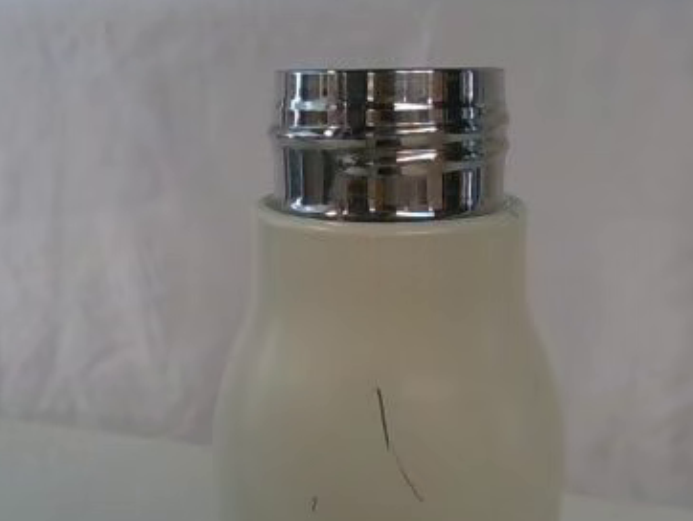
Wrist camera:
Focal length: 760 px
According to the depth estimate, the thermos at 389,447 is 11.9 cm from the camera.
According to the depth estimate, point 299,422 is 12.2 cm from the camera.
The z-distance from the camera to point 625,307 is 49.2 cm.
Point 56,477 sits 47.6 cm from the camera.
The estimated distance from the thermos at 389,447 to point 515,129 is 40.2 cm.
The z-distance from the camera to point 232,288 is 56.3 cm.
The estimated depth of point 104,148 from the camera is 57.0 cm.
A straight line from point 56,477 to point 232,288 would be 18.0 cm long.
